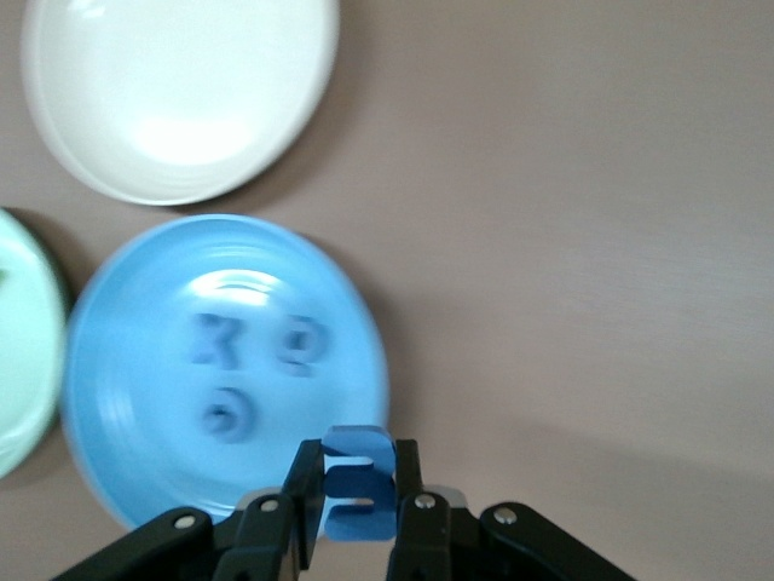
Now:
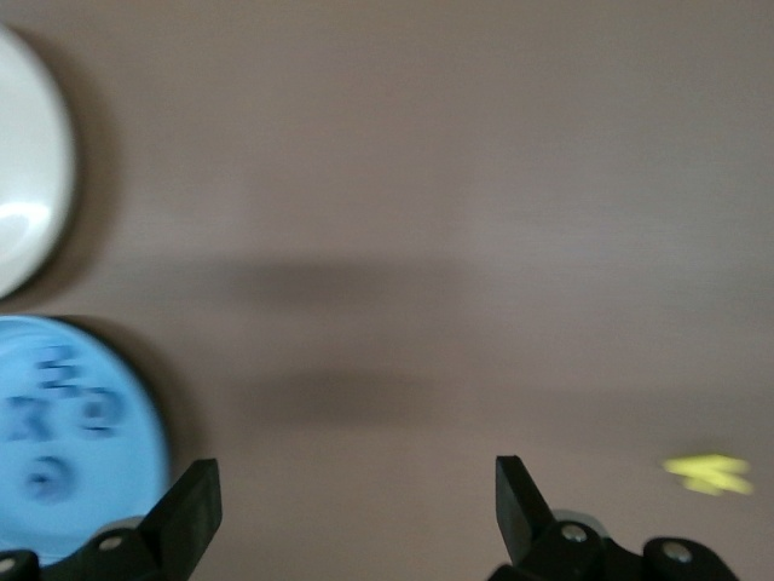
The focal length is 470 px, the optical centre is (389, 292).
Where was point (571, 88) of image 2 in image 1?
out of view
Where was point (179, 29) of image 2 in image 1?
out of view
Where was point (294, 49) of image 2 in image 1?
out of view
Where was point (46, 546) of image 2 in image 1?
[211, 493]
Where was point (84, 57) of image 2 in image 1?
out of view
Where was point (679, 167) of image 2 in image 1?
out of view
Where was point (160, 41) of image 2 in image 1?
out of view
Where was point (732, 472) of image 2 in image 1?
out of view
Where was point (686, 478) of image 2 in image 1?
out of view
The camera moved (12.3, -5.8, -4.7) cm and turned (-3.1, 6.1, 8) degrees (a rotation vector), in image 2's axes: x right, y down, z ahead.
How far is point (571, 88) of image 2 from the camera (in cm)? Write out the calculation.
Same point in image 1: out of view, so can't triangulate
Estimated depth ≈ 27.4 cm
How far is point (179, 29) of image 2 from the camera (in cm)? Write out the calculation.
Same point in image 1: out of view, so can't triangulate
Estimated depth ≈ 30.3 cm
